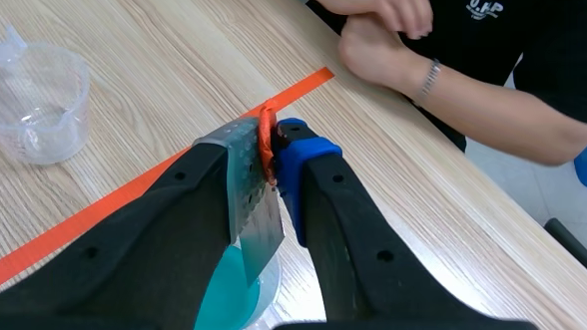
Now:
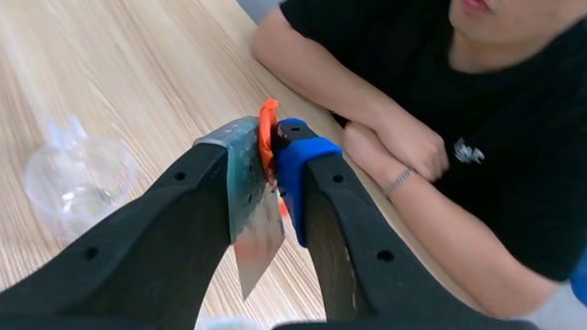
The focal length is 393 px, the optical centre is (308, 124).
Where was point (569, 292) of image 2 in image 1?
[575, 180]
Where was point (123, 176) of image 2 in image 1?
[86, 93]
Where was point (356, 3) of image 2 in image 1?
out of view
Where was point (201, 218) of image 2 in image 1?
on the gripper
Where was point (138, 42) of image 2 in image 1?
out of view
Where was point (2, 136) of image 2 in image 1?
out of view
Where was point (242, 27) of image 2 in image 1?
out of view
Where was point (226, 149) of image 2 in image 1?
on the gripper
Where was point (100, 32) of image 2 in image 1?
out of view
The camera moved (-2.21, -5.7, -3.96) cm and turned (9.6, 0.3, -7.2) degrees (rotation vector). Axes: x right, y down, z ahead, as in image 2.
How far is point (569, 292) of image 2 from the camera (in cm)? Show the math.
In image 1: (575, 180)
Lens distortion: small
Corrected for the turn = (575, 180) rotated by (-9.6, -0.3, 7.2) degrees = (571, 284)
Disparity in y = 284 - 292 = -8 px, too small to triangulate
Depth ~ 157.1 cm
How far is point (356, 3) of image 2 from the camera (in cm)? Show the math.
In image 1: out of view, so can't triangulate
Depth ~ 59.4 cm
